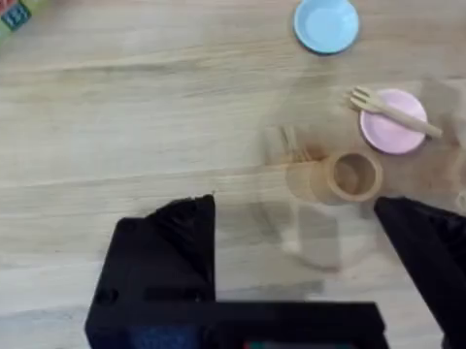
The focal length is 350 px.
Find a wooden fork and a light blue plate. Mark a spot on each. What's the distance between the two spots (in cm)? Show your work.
Wooden fork: at (366, 98), depth: about 41.5 cm
Light blue plate: at (325, 17), depth: about 44.0 cm
Gap in the image plane: about 11.3 cm
Depth gap = 44.0 - 41.5 = 2.5 cm
Distance = sqrt(gap in the image plane^2 + depth gap^2) = sqrt(11.3^2 + 2.5^2) = 11.6 cm
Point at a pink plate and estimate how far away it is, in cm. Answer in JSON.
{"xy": [389, 137], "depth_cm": 42.0}
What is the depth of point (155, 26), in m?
0.438
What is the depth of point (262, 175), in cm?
41.6
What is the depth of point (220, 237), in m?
0.406
